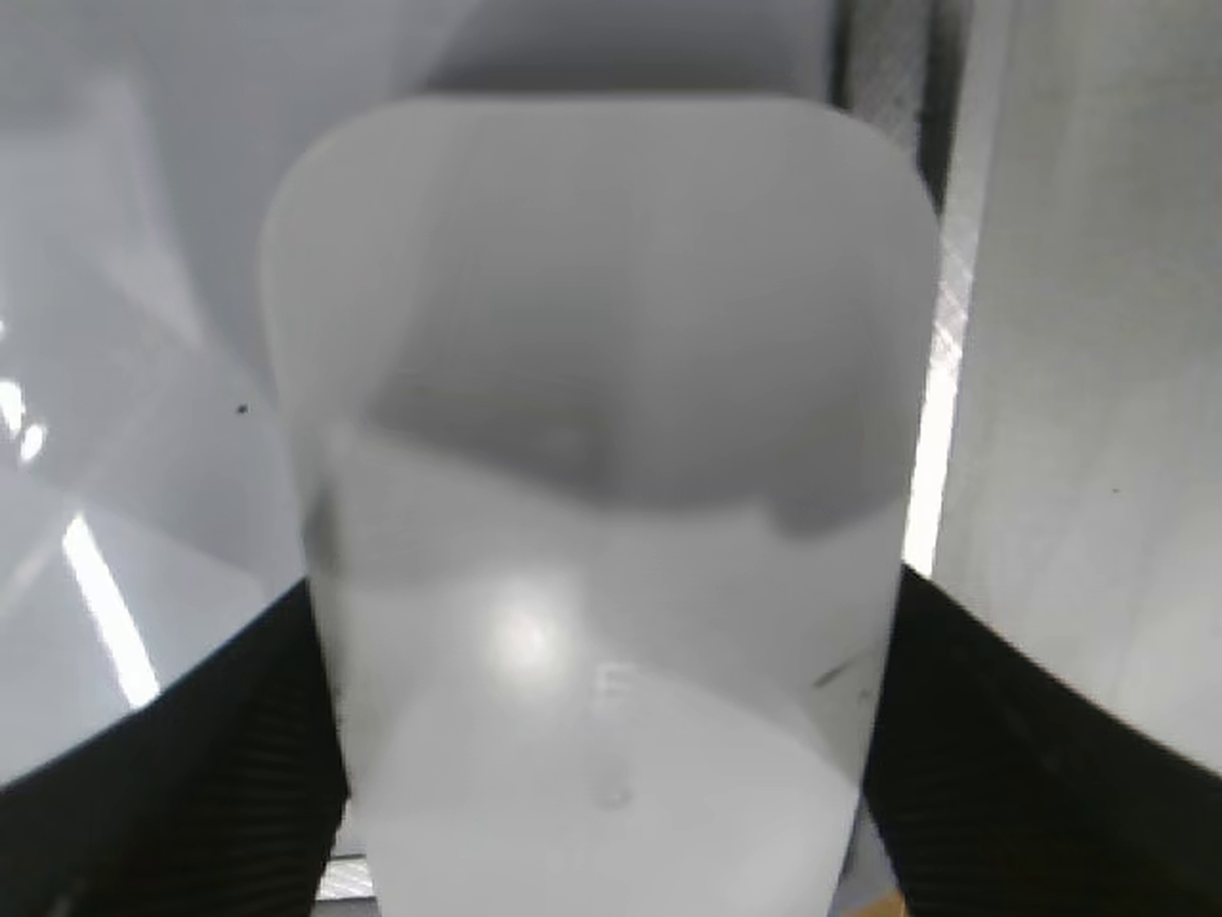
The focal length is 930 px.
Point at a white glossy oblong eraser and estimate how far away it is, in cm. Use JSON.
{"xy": [600, 516], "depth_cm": 9.3}
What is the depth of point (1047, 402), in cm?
14.1
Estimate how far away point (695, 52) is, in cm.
11.1
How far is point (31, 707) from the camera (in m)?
0.161
